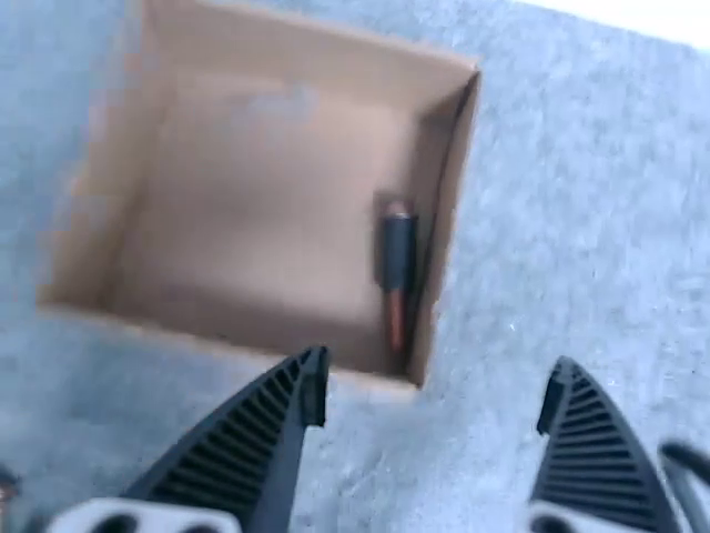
> Guess how far the dark sleeve located at column 396, row 268 is from the lens. In millimetres, please.
That's 230 millimetres.
> what is distance of the surface at column 193, row 23 to the camera
In millimetres, please.
It's about 226 millimetres away.
> Depth of the surface at column 139, row 365 from the viewer (millimetres)?
Close to 236 millimetres.
> How far does the surface at column 230, row 138 lie from the point of view of this shot (millimetres)?
It's 255 millimetres away.
> is the surface at column 276, row 463 closer than 200 millimetres to the camera
Yes.
